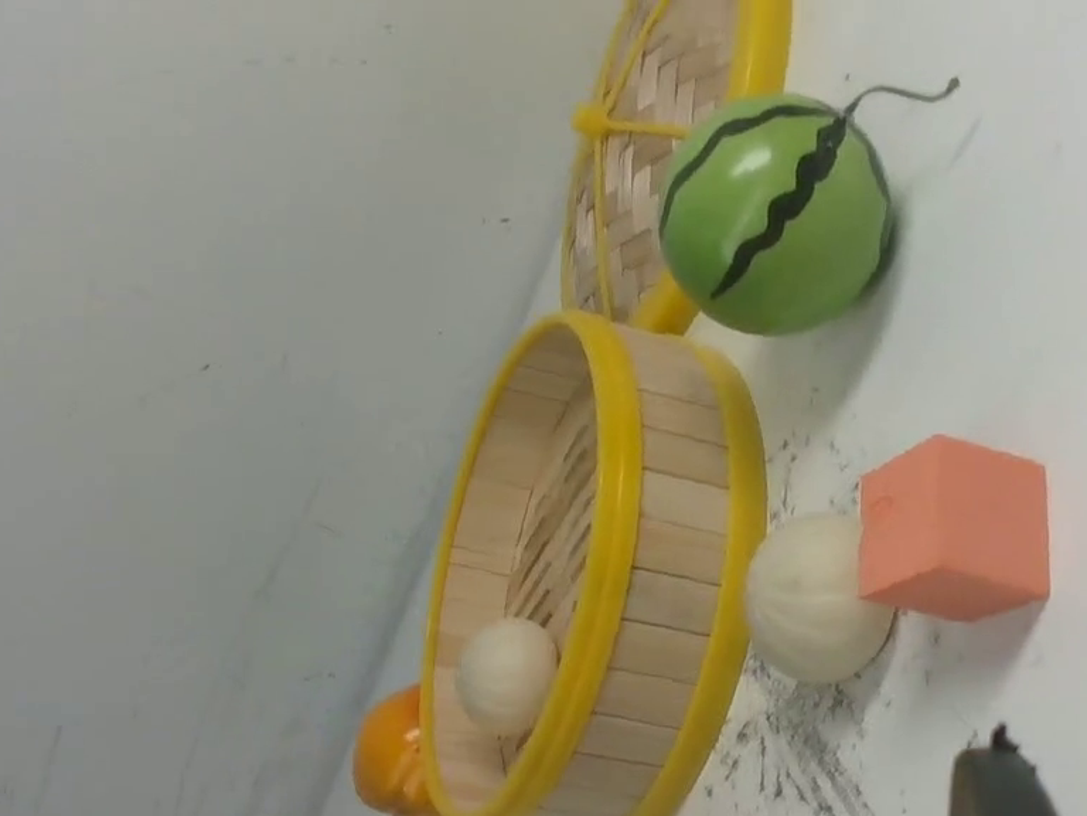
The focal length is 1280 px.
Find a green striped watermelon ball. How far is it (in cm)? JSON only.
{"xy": [777, 207], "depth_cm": 39.0}
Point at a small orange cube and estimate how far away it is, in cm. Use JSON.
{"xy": [953, 497], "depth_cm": 32.1}
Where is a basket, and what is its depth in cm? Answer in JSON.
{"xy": [607, 514], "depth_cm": 44.9}
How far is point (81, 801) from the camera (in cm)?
100.2
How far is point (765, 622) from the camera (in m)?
0.385
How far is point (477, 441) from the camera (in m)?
0.634
